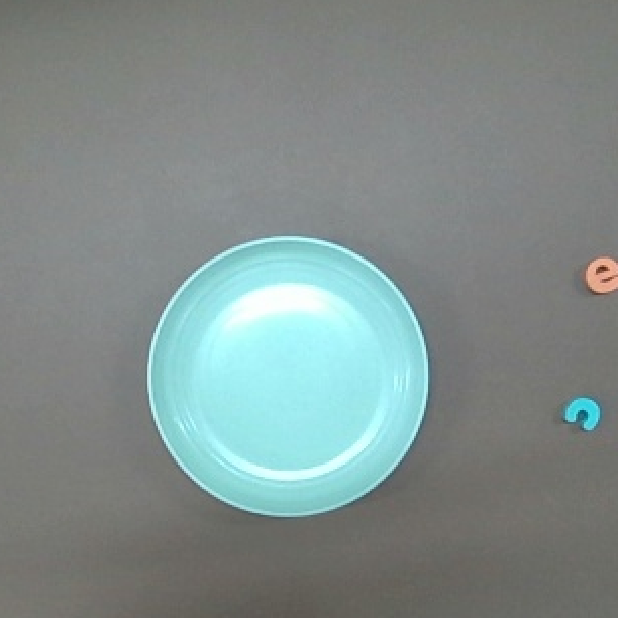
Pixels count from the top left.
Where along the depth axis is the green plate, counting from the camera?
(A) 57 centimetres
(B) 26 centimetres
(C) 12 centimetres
A
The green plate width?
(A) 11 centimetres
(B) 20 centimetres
B
